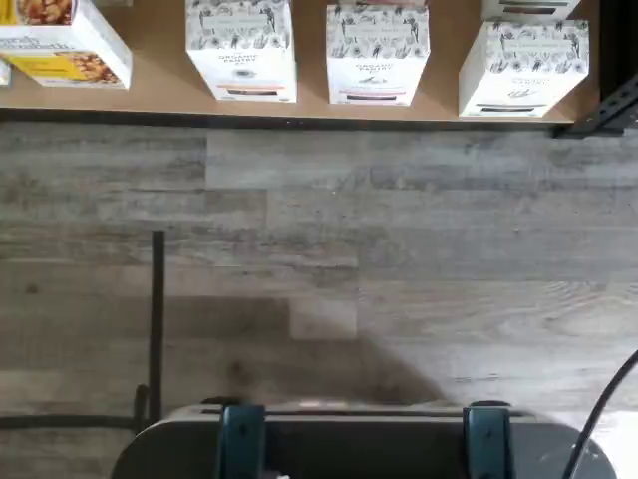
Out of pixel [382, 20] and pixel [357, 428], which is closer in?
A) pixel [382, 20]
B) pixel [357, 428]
B)
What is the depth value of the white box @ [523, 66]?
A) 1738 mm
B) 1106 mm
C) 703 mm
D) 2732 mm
C)
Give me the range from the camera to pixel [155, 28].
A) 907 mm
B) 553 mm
A)
